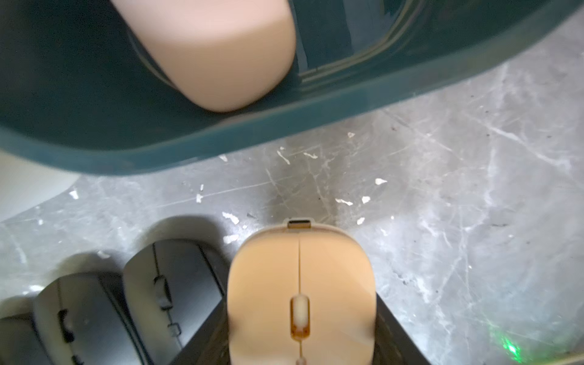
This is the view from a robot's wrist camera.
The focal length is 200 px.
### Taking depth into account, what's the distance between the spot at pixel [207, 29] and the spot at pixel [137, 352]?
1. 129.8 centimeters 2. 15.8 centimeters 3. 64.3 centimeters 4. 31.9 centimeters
2. 15.8 centimeters

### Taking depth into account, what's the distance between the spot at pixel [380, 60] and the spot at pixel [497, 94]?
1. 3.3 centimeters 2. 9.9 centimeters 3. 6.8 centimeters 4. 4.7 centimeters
3. 6.8 centimeters

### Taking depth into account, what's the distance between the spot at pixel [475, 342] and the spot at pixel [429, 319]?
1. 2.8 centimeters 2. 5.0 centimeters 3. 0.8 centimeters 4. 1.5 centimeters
2. 5.0 centimeters

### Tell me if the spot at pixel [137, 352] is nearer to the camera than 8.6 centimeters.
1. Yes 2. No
2. No

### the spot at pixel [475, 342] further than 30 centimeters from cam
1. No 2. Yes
1. No

